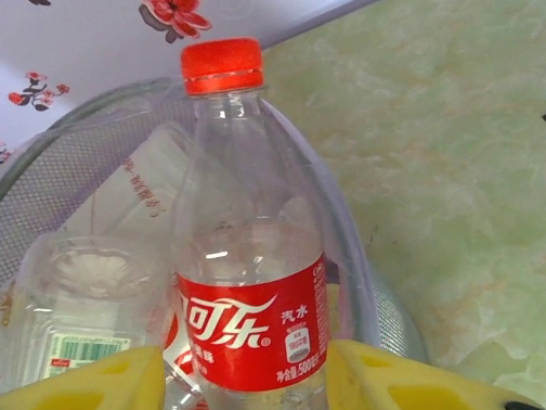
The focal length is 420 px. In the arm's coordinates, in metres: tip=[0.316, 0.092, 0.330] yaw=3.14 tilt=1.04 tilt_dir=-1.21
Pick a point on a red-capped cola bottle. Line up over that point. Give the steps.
Red-capped cola bottle: pixel (250, 295)
Spot straight below the gripper: (453, 405)
Offset right in the picture ~ -0.023 m
Offset up in the picture ~ 0.028 m
Picture right, in the arm's axes = (cos(yaw), sin(yaw)) = (cos(3.14), sin(3.14)) = (-1.000, 0.002)
Picture up, in the arm's axes = (-sin(yaw), cos(yaw)) = (-0.002, -1.000)
Move = offset right * picture right + offset up * picture up = -0.023 * (-1.000, 0.002) + 0.028 * (-0.002, -1.000) = (0.023, -0.028) m
Goal = tip + move = (0.316, 0.092) + (0.023, -0.028) = (0.339, 0.064) m
Distance to move = sqrt(0.023**2 + (-0.028)**2) = 0.036 m
Lined up to begin with (within 0.02 m)? 0.036 >= 0.02, so no
